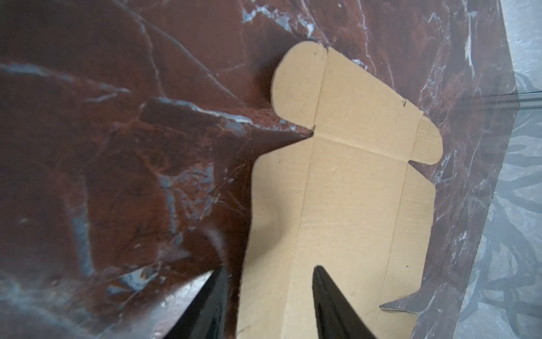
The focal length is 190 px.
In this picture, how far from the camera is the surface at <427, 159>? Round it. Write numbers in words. Twenty-two centimetres
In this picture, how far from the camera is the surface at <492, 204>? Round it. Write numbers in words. Fifty-two centimetres
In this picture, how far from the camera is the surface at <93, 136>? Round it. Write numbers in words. Seven centimetres
